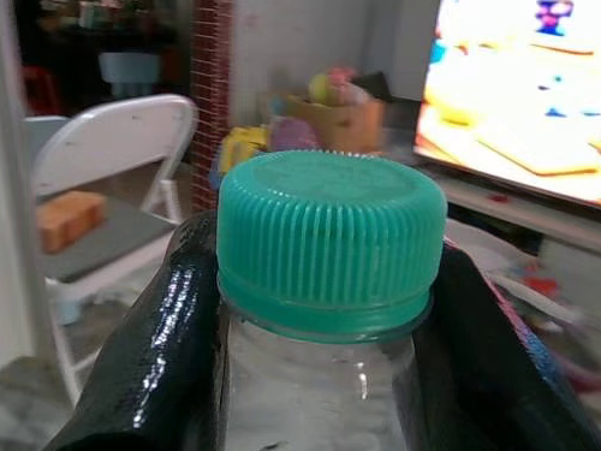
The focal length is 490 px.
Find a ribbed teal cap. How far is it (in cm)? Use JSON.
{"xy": [329, 244], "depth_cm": 6.0}
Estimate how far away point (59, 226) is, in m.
1.053
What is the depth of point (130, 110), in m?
0.924
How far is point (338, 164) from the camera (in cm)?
7.6
